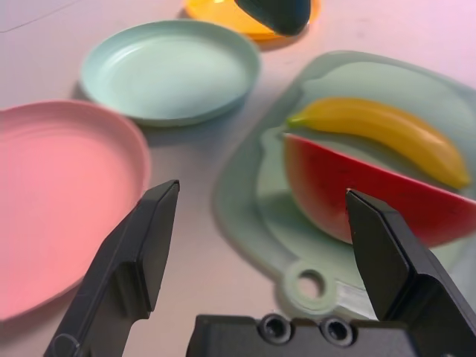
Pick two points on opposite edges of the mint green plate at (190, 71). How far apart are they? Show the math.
True size ≈ 19.6 cm
Edge pixels: (81, 78), (260, 67)
Size in pixels = √((260 - 81)² + (78 - 67)²) = 179 px
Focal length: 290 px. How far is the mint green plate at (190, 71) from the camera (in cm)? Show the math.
Depth = focal length · true size / size in pixels = 290 · 19.6 / 179 = 31.8 cm
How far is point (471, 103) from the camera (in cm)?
32.8
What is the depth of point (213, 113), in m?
0.29
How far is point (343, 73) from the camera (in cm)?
36.2
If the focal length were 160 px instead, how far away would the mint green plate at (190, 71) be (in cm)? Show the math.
Depth = focal length · true size / size in pixels = 160 · 19.6 / 179 = 17.5 cm
